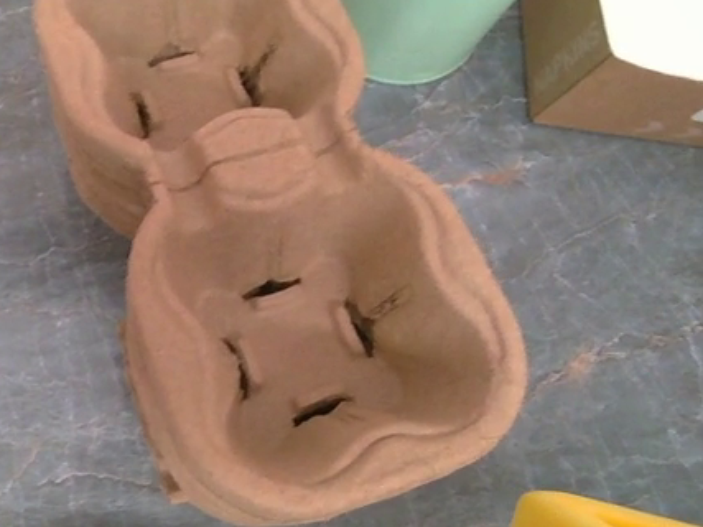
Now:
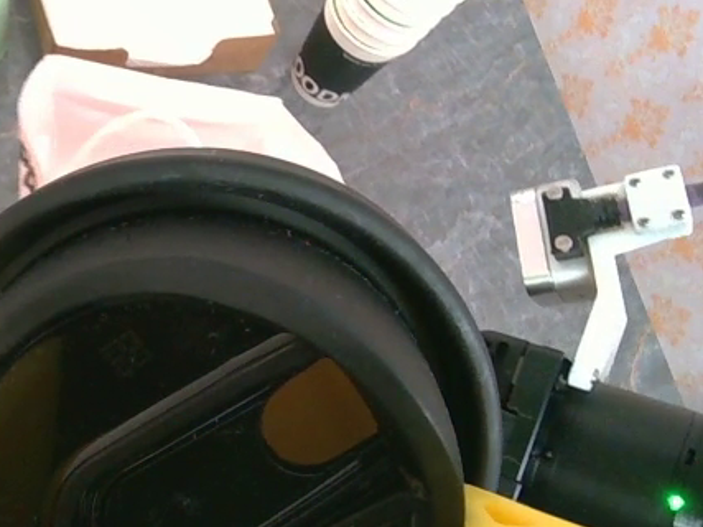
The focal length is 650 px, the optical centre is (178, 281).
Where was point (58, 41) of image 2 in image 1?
[615, 52]
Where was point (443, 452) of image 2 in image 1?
out of view
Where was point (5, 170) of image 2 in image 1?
hidden
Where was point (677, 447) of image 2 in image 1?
out of view
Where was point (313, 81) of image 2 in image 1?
out of view
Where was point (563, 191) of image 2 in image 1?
out of view
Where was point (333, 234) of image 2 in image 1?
moved
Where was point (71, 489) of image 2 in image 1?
moved
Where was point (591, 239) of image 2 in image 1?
out of view
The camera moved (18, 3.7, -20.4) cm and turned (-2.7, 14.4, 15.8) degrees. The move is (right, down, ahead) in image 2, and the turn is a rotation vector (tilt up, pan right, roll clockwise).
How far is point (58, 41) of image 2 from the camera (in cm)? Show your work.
In image 1: (615, 52)
Lens distortion: small
With the camera's turn undone = (615, 52) rotated by (2.7, -14.4, -15.8) degrees = (344, -35)
Parallax in x = 344 - 58 = 286 px
Pixels from centre = 344 - 178 = 166 px
Depth = (focal length * move right - pixels from centre * move ahead) / parallax = (650 * 18 - 166 * (-20.4)) / 286 = (11700 - (-3386.4)) / 286 = 15086.4 / 286 = 52.7 cm
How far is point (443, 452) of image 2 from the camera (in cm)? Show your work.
In image 1: out of view, so can't triangulate
Depth by eye ~ 7.4 cm
